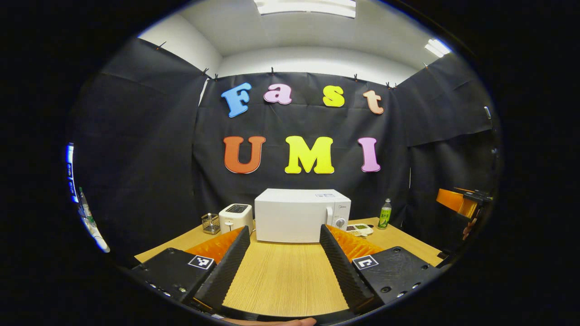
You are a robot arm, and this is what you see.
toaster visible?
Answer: Yes
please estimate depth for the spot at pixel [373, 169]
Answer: 91.8cm
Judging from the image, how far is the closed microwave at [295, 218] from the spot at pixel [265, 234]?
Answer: 15.5cm
